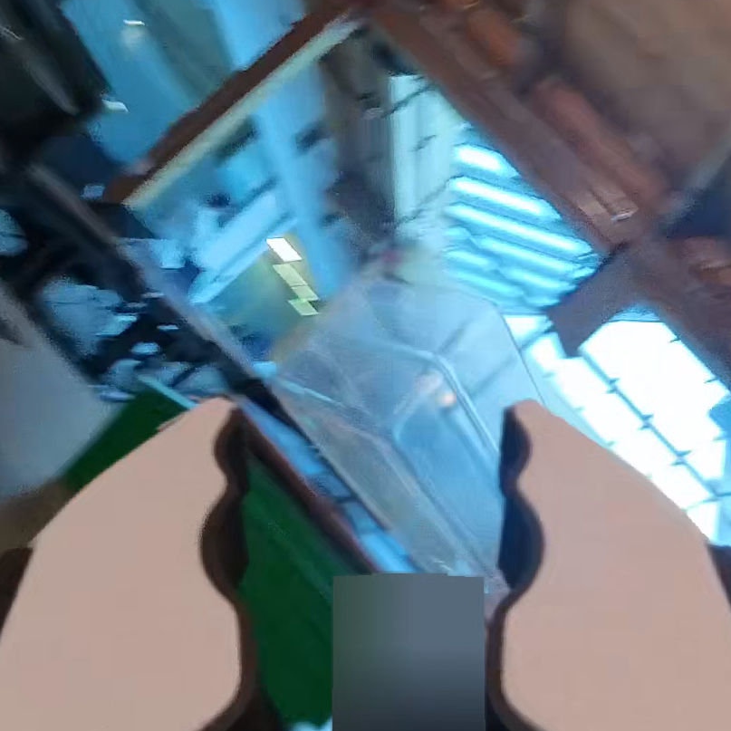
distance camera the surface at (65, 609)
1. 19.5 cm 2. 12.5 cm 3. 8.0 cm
3.
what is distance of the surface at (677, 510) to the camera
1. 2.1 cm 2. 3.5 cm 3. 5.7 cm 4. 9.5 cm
4.
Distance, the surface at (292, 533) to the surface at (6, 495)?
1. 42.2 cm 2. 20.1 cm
2.
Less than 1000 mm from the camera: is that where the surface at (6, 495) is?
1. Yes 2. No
1.
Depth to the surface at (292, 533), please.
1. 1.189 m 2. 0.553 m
2.
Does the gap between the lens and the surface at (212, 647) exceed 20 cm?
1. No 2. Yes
1.
